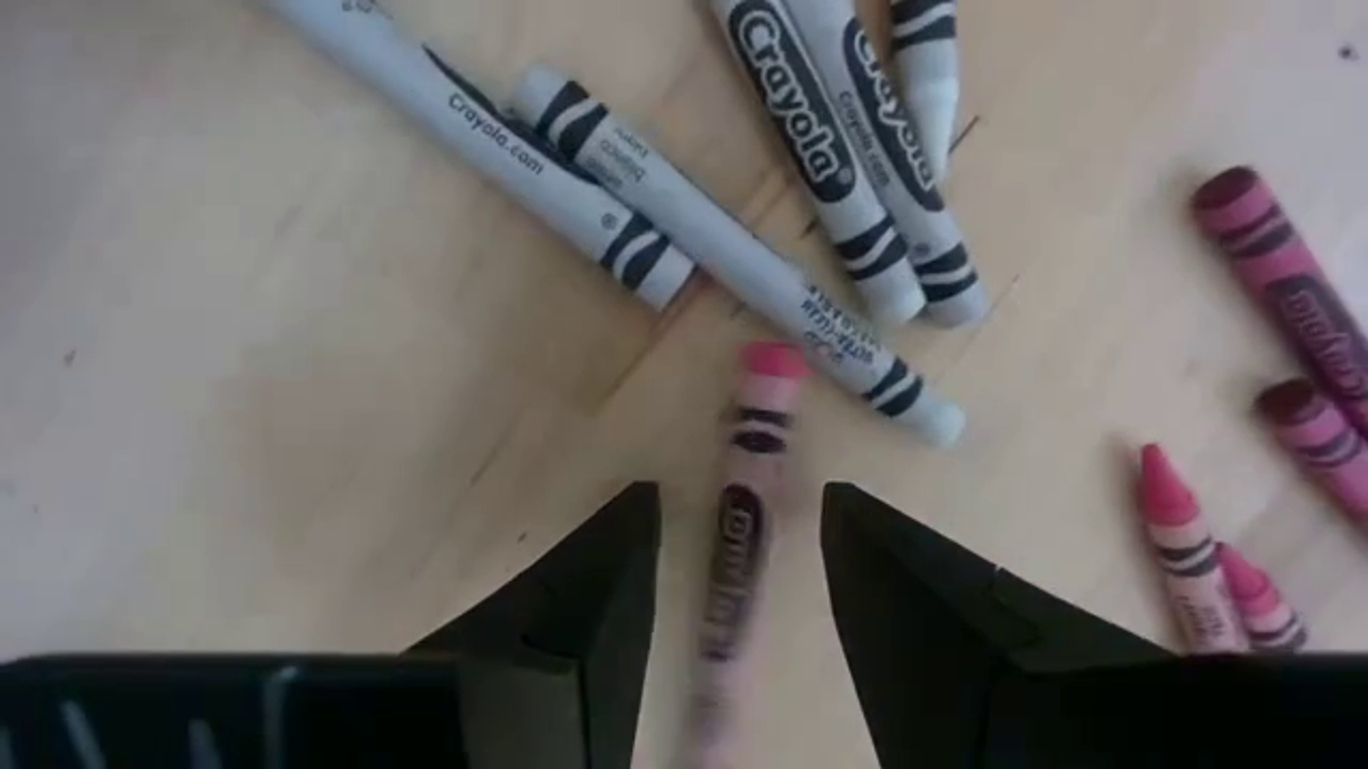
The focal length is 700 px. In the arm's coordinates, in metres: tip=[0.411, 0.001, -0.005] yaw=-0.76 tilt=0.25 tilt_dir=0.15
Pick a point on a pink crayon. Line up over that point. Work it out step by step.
Pink crayon: at (1317, 436)
Where the gripper would land: (748, 506)
Offset right in the image: about 0.097 m
Offset up in the image: about 0.010 m
Image right, in the arm's axes = (cos(yaw), sin(yaw)) = (cos(-0.76), sin(-0.76)) = (0.725, -0.689)
Image up, in the arm's axes = (-sin(yaw), cos(yaw)) = (0.689, 0.725)
Move = offset right * image right + offset up * image up = 0.097 * (0.725, -0.689) + 0.010 * (0.689, 0.725) = (0.077, -0.060) m
New position = tip + move = (0.411, 0.001) + (0.077, -0.060) = (0.488, -0.059) m
Length of the move = sqrt(0.077^2 + (-0.060)^2) = 0.098 m
Lined up already (within 0.02 m)? 0.098 >= 0.02, so no
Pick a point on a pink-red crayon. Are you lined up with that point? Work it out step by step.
Pink-red crayon: at (1242, 216)
Where the gripper would land: (748, 506)
Offset right in the image: about 0.077 m
Offset up in the image: about 0.045 m
Image right, in the arm's axes = (cos(yaw), sin(yaw)) = (cos(-0.76), sin(-0.76)) = (0.725, -0.689)
Image up, in the arm's axes = (-sin(yaw), cos(yaw)) = (0.689, 0.725)
Move = offset right * image right + offset up * image up = 0.077 * (0.725, -0.689) + 0.045 * (0.689, 0.725) = (0.087, -0.020) m
New position = tip + move = (0.411, 0.001) + (0.087, -0.020) = (0.498, -0.019) m
Length of the move = sqrt(0.087^2 + (-0.020)^2) = 0.089 m
Lined up (within 0.02 m)? 0.089 >= 0.02, so no
